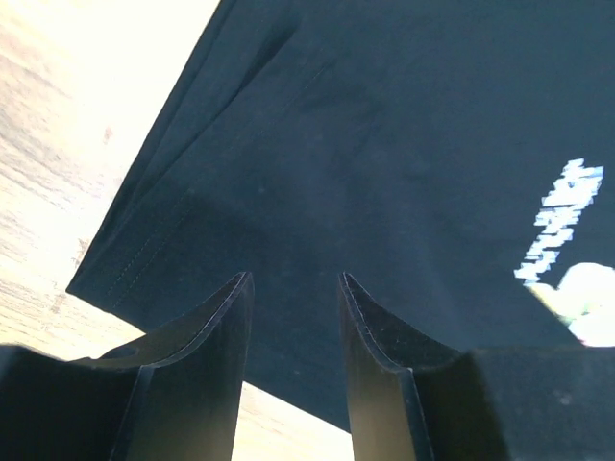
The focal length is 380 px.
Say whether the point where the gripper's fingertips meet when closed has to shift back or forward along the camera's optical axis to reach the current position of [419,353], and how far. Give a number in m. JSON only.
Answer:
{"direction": "back", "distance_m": 0.076}

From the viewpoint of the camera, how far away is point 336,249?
209 mm

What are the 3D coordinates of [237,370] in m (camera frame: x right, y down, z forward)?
(-0.022, 0.041, 0.115)

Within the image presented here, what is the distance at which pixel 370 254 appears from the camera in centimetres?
21.4

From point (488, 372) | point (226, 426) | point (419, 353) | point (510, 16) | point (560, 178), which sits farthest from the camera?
point (560, 178)

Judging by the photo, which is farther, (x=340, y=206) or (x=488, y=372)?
(x=340, y=206)

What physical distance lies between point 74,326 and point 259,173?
0.122 metres

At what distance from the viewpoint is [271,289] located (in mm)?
206

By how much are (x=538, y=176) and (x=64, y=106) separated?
0.858ft

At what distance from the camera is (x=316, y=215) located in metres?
0.204

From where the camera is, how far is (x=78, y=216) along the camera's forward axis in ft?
0.595

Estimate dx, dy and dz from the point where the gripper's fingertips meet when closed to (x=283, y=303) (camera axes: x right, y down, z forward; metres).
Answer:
(-0.008, 0.019, 0.059)

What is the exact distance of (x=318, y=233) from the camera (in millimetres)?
206

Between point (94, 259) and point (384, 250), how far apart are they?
0.153 metres

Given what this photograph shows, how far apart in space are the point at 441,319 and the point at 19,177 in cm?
23.7

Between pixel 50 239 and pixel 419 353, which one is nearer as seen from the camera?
pixel 419 353

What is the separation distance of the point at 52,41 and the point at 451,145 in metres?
0.206

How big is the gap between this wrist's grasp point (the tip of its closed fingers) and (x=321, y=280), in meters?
0.063

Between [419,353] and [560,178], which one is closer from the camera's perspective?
[419,353]

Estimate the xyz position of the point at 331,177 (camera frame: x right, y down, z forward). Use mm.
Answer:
(11, -31, 203)

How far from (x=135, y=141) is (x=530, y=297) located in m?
0.251

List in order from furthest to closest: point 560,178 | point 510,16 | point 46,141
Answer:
point 560,178, point 510,16, point 46,141

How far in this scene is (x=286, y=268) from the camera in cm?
20.5

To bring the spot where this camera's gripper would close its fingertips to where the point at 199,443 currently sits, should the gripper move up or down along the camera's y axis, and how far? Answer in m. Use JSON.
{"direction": "down", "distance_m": 0.025}

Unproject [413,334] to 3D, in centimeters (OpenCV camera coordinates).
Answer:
(2.4, 2.3, 8.6)

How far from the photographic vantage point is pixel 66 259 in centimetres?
18.3

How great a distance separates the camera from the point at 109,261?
0.612 feet
